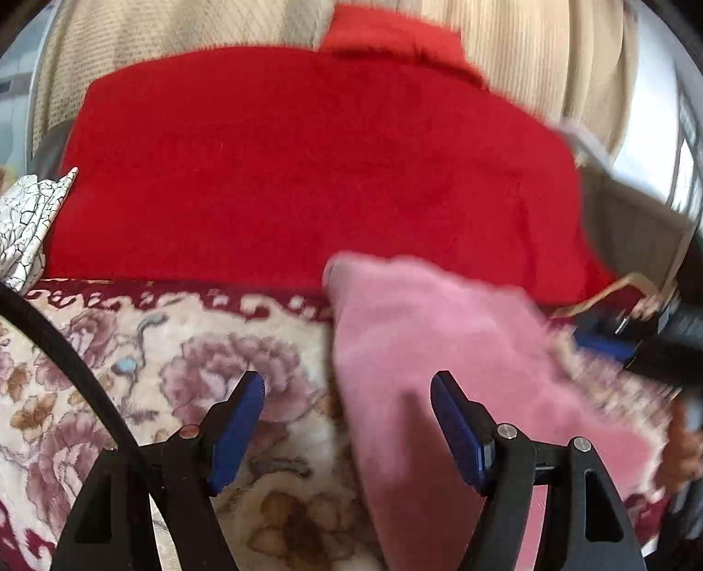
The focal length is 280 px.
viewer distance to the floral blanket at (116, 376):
18cm
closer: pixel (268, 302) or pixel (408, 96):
Pixel (268, 302)
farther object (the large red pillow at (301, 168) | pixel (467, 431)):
The large red pillow at (301, 168)
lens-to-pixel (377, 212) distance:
45cm
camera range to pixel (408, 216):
46cm
